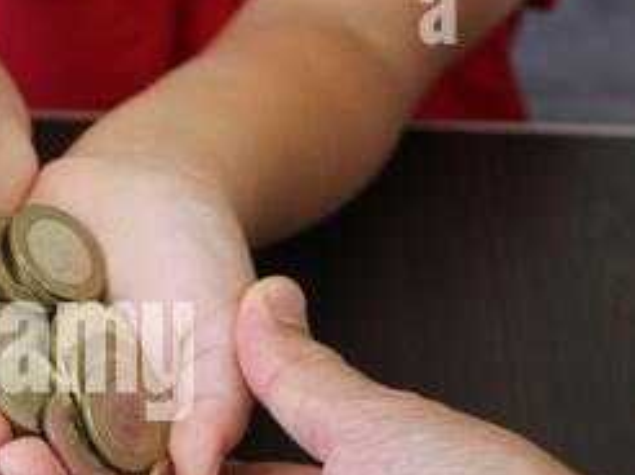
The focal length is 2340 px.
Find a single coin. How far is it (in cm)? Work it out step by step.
Location: (19, 365)
Endpoints: (16, 303), (19, 429)
Span in pixels = sqrt((19 - 16)^2 + (429 - 303)^2) = 126 px
True span ≈ 2.8 cm
Depth = focal length * true span / span in pixels = 2340 * 2.8 / 126 = 52.0 cm
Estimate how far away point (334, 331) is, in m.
0.571
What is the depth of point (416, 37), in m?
0.672
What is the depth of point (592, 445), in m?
0.541
